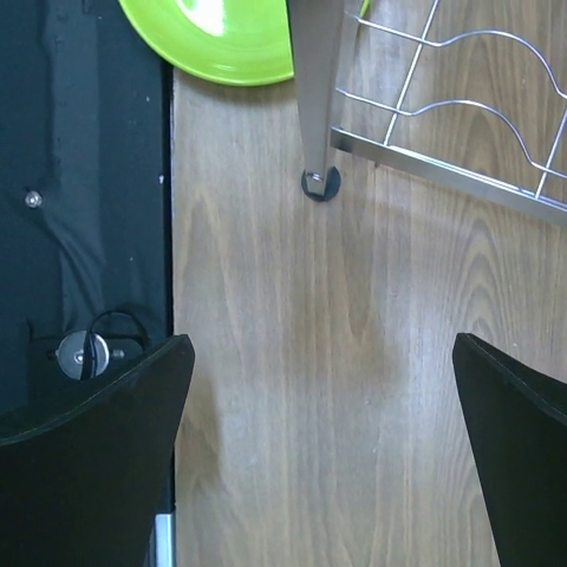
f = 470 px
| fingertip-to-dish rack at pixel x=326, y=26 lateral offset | right: 0.4 centimetres |
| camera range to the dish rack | 8.7 centimetres |
